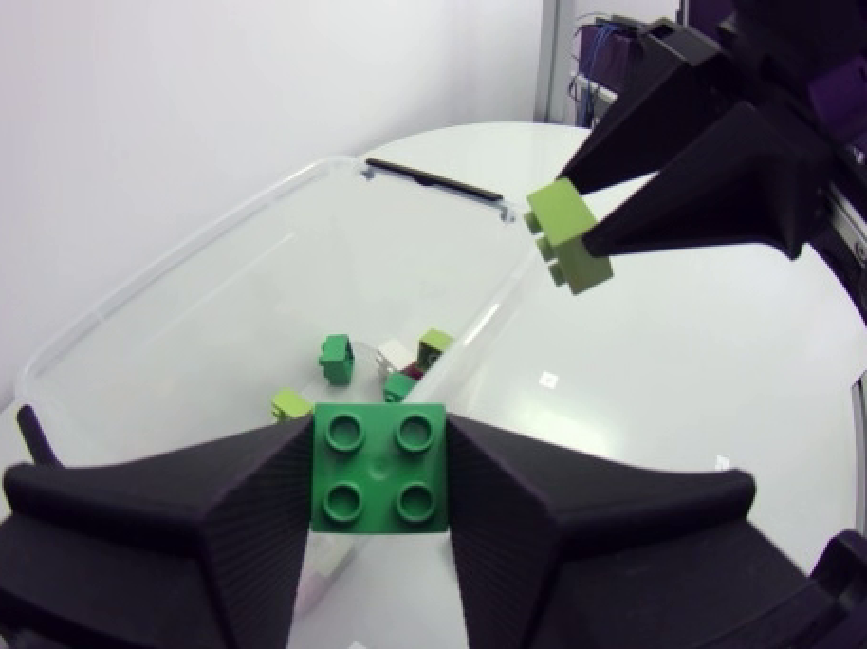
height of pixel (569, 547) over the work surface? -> Its height is 26.9 cm.
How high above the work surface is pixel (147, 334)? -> It's 14.3 cm up.
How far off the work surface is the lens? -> It's 31.2 cm up.
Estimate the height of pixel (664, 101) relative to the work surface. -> It's 27.7 cm up.
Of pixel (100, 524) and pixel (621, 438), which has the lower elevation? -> Pixel (621, 438) is lower.
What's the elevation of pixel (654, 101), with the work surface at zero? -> It's 27.7 cm up.
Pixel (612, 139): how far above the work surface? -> It's 25.8 cm up.
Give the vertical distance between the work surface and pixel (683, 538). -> It's 26.7 cm up.
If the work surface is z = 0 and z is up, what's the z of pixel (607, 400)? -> It's 0.0 cm up.
